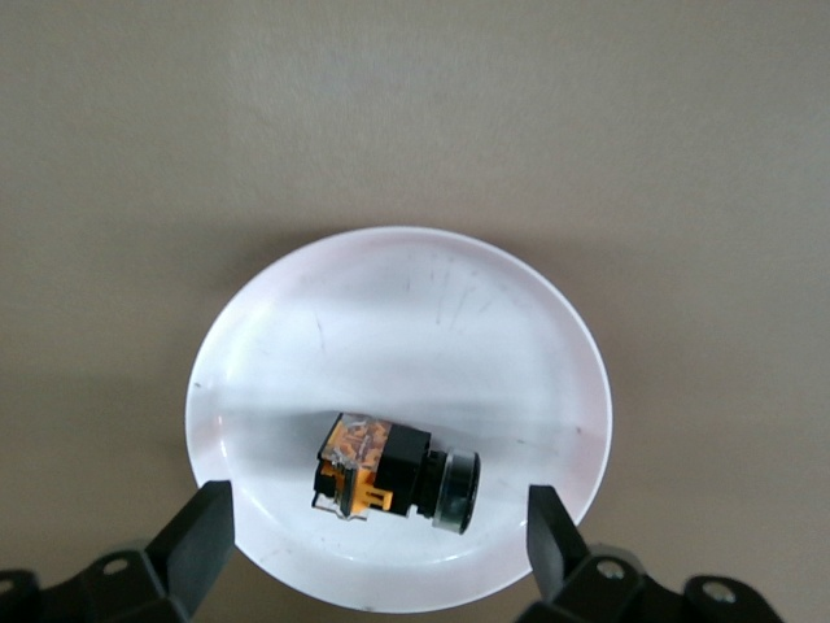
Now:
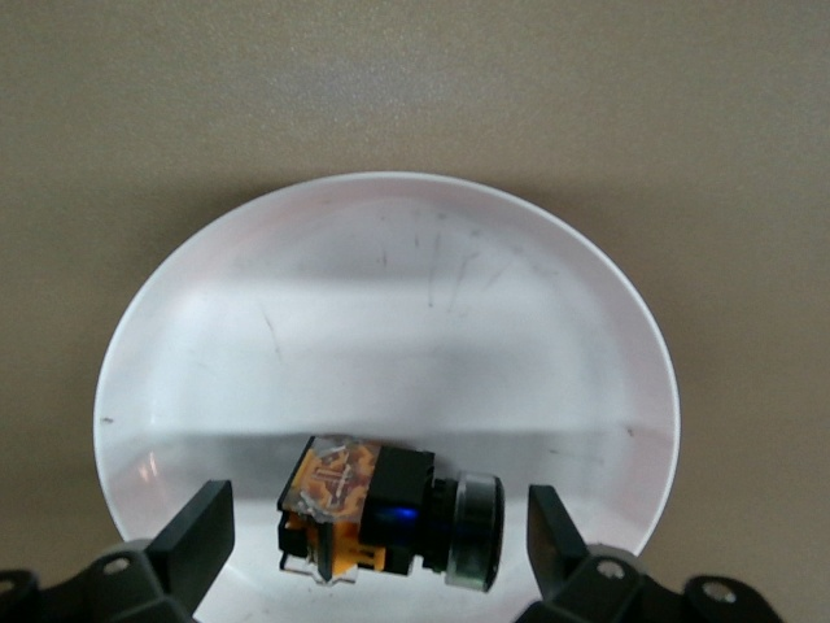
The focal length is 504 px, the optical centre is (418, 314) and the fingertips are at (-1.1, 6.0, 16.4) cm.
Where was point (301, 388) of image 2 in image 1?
[336, 376]
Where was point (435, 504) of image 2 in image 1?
[430, 466]
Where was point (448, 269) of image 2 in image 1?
[452, 297]
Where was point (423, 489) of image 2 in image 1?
[421, 457]
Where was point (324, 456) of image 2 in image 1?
[350, 427]
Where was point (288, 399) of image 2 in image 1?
[326, 383]
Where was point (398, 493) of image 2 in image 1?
[404, 457]
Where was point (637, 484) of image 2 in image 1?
[580, 471]
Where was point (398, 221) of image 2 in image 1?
[420, 260]
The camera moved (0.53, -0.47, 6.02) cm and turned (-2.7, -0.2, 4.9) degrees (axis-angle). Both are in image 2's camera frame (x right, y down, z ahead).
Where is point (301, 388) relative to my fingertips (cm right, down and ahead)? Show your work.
In image 1: (336, 376)
Lens distortion: small
Without the rotation = (336, 376) rotated by (2.7, 0.2, -4.9) degrees = (343, 359)
Parallax in x = 343 − 301 = 42 px
Pixels from centre = 343 − 418 = -75 px
Depth = (focal length × move right − pixels from centre × move ahead) ÷ parallax = (504 × 0.53 − (-75) × 6.02) ÷ 42 = (267.12 − (-451.5)) ÷ 42 = 718.62 ÷ 42 = 17.1 cm
Right of the camera = (x − centre x) × depth ÷ focal length = (301 − 418) × 17.1 ÷ 504 = -4.0 cm
Down from the camera = (y − centre y) × depth ÷ focal length = (388 − 314) × 17.1 ÷ 504 = 2.5 cm
From the fingertips = (right, down, depth) − fingertips = (-4.0, 2.5, 17.1) − (-1.1, 6.0, 16.4) = (-2.9, -3.5, 0.7) cm
Between the fingers? no
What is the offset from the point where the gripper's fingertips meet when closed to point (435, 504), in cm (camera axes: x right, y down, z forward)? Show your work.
In image 1: (430, 466)
Lens distortion: small
Without the rotation = (430, 466) rotated by (2.7, 0.2, -4.9) degrees = (443, 439)
Parallax in y = 439 − 504 = -65 px
Pixels from centre = 439 − 314 = 125 px
Depth = (focal length × move down − pixels from centre × move ahead) ÷ parallax = (504 × (-0.47) − 125 × 6.02) ÷ (-65) = (-236.88 − 752.5) ÷ (-65) = -989.38 ÷ (-65) = 15.2 cm
Right of the camera = (x − centre x) × depth ÷ focal length = (435 − 418) × 15.2 ÷ 504 = 0.5 cm
Down from the camera = (y − centre y) × depth ÷ focal length = (504 − 314) × 15.2 ÷ 504 = 5.7 cm
From the fingertips = (right, down, depth) − fingertips = (0.5, 5.7, 15.2) − (-1.1, 6.0, 16.4) = (1.6, -0.3, -1.2) cm
Between the fingers? yes
